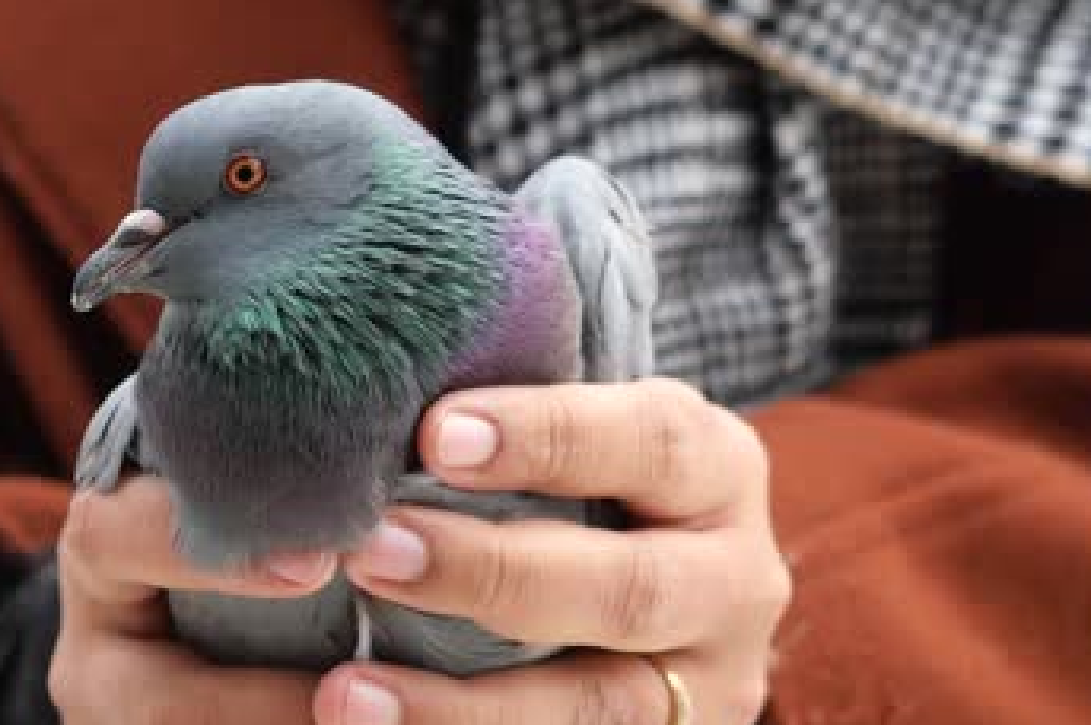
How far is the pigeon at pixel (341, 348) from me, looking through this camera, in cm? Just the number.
30.7

